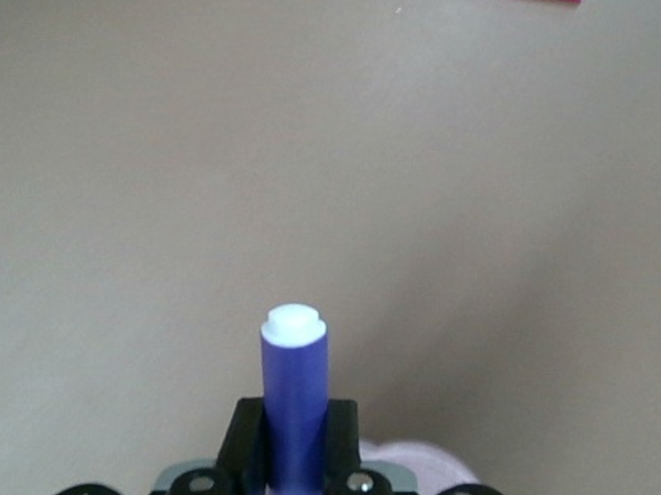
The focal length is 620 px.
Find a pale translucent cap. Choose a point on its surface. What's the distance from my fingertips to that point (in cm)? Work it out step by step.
Where the fingertips would meet: pixel (294, 437), depth ≈ 16.4 cm
Pale translucent cap: pixel (293, 324), depth ≈ 14.3 cm
Forward = object depth − fingertip depth = 14.3 − 16.4 = -2.1 cm
Right of the fingertips ≈ 0.1 cm
Down from the fingertips ≈ -3.4 cm
Distance = √(forward² + right² + down²) = √((-2.1)² + 0.1² + (-3.4)²) = 4.0 cm
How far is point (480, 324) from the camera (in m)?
0.407
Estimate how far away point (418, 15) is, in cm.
46.8
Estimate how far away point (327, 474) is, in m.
0.126
